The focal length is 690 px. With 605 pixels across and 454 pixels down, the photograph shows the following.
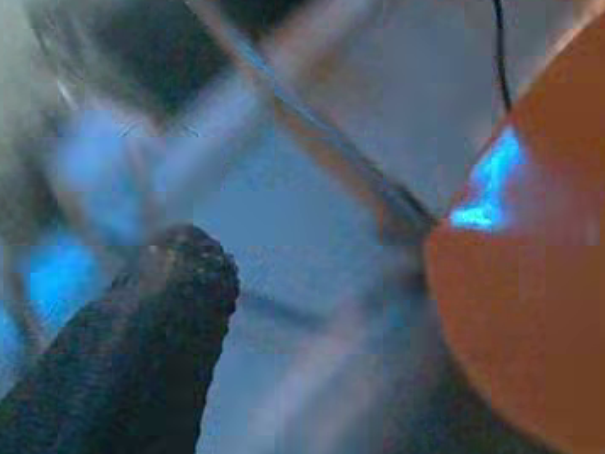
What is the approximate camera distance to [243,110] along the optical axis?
1.839 ft

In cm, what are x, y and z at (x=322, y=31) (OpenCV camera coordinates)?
(1.8, -16.3, 58.4)

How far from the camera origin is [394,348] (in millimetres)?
541

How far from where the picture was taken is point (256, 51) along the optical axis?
529 millimetres

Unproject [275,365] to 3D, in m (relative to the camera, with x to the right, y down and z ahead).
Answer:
(-0.019, 0.105, 0.537)

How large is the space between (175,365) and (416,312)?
1.574 ft

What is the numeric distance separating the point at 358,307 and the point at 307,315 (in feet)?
0.138

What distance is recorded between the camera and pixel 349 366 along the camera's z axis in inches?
21.29

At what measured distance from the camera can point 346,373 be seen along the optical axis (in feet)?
1.767

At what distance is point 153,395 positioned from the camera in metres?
0.077

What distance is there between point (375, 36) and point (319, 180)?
0.480 ft

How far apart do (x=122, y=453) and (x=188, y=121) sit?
502mm

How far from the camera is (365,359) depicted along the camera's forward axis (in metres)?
0.541

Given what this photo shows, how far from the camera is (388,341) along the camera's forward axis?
1.784 ft

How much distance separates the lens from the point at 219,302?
0.320ft

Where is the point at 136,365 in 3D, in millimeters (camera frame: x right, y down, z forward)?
(-17, 14, 75)
